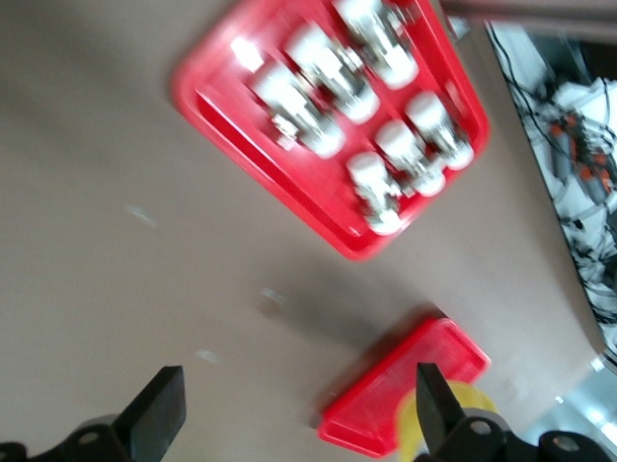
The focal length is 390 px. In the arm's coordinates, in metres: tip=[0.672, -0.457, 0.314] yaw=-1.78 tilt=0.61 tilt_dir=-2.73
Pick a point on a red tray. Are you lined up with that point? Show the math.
Red tray: pixel (215, 97)
Spot straight below the gripper: (202, 134)
Error right in the picture ≈ 0.021 m
Error up in the picture ≈ 0.032 m
Picture right, in the arm's axes = (cos(yaw), sin(yaw)) = (cos(-1.78), sin(-1.78)) = (-0.208, -0.978)
Picture up, in the arm's axes = (-sin(yaw), cos(yaw)) = (0.978, -0.208)
Move = error right × picture right + error up × picture up = 0.021 × (-0.208, -0.978) + 0.032 × (0.978, -0.208) = (0.027, -0.027) m
New position = tip + move = (0.672, -0.457) + (0.027, -0.027) = (0.699, -0.484) m
Length of the move = √(0.027² + (-0.027)²) = 0.038 m
Lined up (within 0.02 m)? 0.038 ≥ 0.02, so no
